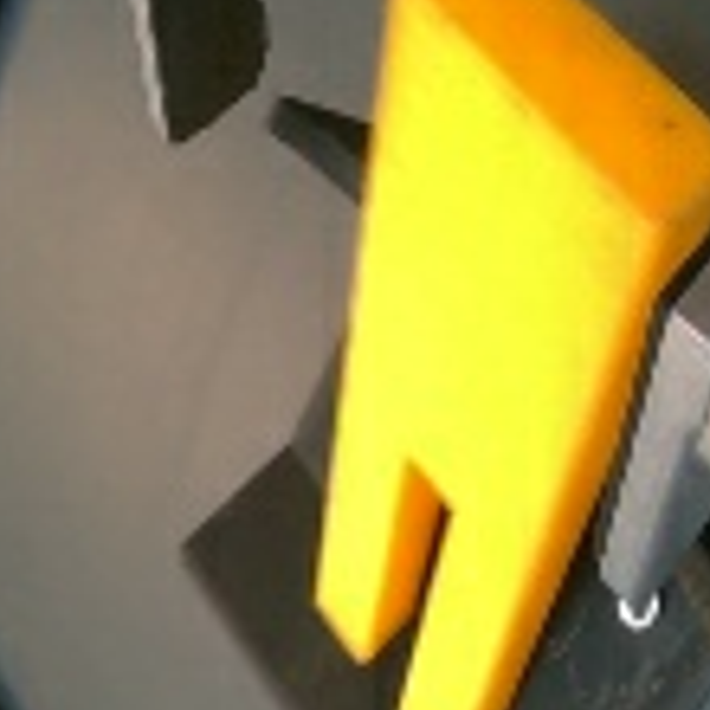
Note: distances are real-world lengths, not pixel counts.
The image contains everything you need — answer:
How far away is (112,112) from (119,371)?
64 millimetres

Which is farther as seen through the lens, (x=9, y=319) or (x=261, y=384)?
(x=9, y=319)

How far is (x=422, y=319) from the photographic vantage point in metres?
0.18

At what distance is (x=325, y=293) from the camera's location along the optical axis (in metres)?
0.29

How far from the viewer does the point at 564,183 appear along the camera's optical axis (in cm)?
14.4

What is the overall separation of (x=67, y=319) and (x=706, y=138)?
25.6 centimetres

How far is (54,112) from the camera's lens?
0.35 metres

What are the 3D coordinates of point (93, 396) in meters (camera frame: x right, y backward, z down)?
(-0.090, -0.346, 0.011)

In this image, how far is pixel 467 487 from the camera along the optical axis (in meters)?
0.19

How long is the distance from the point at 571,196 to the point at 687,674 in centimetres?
12.7

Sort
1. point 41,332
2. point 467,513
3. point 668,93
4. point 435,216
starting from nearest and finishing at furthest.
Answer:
point 668,93, point 435,216, point 467,513, point 41,332

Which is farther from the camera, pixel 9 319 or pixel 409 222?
pixel 9 319

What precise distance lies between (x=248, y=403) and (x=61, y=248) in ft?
0.29

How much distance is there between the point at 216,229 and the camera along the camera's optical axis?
1.037ft

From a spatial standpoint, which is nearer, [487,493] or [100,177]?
[487,493]

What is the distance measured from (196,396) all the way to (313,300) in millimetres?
50

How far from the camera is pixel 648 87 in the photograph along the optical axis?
147mm

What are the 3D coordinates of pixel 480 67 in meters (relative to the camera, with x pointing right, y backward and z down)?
(0.018, -0.148, -0.031)

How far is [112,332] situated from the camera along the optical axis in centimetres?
34.0

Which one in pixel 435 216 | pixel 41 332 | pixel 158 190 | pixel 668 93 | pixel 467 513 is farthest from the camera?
pixel 41 332

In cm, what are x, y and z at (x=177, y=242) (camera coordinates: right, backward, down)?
(-5.6, -32.4, -2.7)

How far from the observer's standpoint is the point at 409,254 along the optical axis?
7.04 inches

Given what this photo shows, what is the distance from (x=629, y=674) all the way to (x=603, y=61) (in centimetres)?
13.3
